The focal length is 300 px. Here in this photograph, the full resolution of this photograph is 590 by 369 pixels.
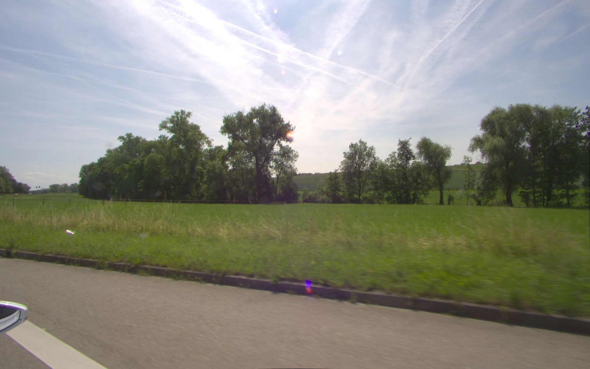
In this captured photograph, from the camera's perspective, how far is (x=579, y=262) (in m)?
5.09

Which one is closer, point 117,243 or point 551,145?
point 117,243

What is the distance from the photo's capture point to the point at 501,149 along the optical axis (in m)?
55.9

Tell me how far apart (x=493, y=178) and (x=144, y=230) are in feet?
216

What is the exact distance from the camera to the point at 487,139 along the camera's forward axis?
59.9 meters

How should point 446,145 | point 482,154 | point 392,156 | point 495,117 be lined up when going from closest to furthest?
point 495,117
point 482,154
point 446,145
point 392,156

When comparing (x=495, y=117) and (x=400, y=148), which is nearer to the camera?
(x=495, y=117)

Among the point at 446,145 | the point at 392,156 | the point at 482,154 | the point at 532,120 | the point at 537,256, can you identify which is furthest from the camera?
the point at 392,156

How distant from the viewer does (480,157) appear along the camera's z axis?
6208cm

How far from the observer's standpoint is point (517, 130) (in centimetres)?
5649

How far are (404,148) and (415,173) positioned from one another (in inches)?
262

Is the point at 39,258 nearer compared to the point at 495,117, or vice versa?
the point at 39,258

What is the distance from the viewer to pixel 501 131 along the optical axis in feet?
195

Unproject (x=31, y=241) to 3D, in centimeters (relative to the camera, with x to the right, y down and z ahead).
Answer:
(-695, 129, 796)

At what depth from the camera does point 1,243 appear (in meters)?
7.88

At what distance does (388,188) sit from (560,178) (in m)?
31.2

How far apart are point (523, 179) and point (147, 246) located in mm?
67018

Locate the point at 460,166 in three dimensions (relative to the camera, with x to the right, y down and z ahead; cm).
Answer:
(3663, -511, 6696)

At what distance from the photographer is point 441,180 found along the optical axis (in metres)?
69.2

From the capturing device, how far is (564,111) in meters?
57.4

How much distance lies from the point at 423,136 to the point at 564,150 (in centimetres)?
2402

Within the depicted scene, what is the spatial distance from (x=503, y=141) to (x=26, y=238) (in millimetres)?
67590

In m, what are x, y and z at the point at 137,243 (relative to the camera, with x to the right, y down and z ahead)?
(-3.72, 1.20, 7.11)
